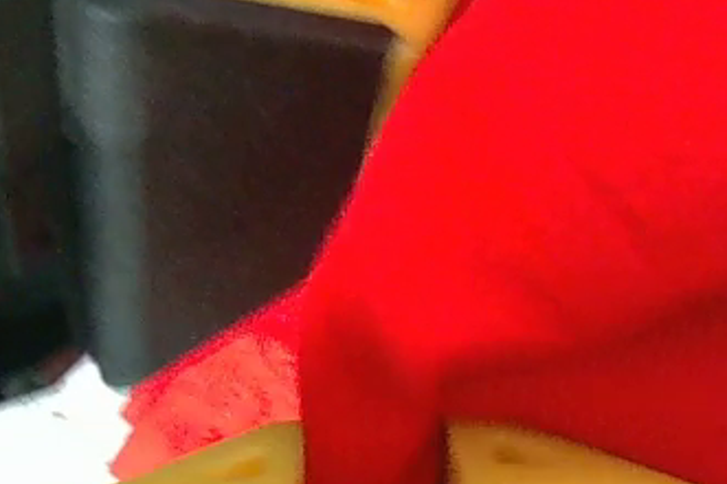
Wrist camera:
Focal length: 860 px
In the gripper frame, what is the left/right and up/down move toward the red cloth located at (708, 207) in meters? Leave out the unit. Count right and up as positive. (+0.034, +0.027)
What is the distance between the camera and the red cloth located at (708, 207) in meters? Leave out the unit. 0.088
